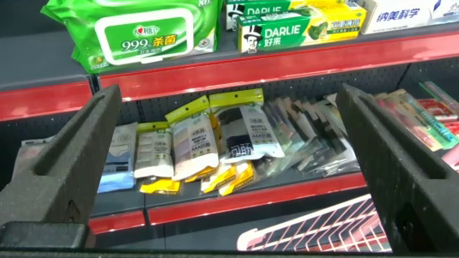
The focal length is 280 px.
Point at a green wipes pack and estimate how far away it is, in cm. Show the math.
Location: (142, 13)
Edges: (68, 31), (220, 8)
Apparent size = sqrt((220 - 68)^2 + (31 - 8)^2) = 154 px
Physical size: about 19.0 cm
Depth = focal length * physical size / apparent size = 280 * 19.0 / 154 = 34.5 cm
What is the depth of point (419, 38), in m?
0.439
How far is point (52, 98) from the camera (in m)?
0.394
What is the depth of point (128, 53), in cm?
37.4
